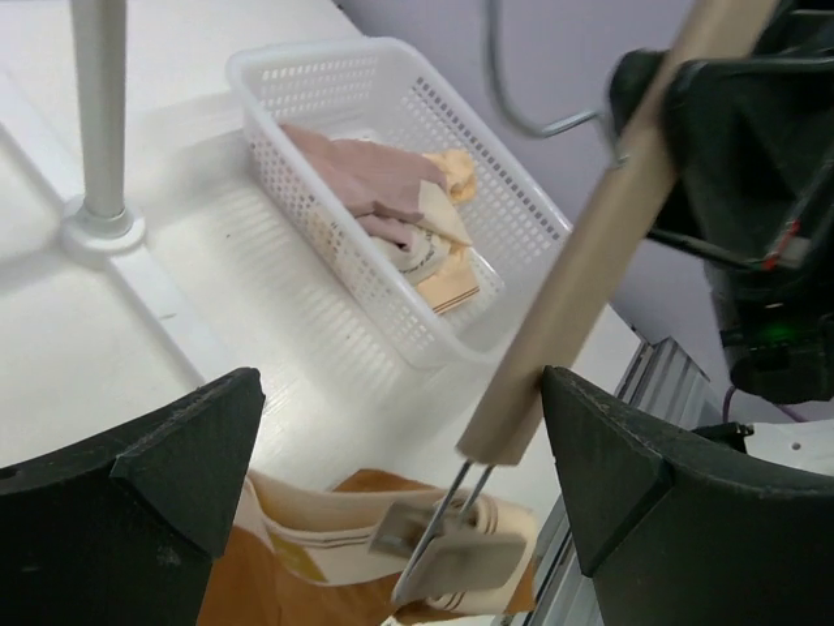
Looking down the gripper's axis, how far ahead of the tips is the dusty pink brief at (369, 172)? A rough figure will do.
386 millimeters
how far is the dusty pink brief at (369, 172) off the gripper centerline, left or right? A rough figure will do.
Left 48 millimeters
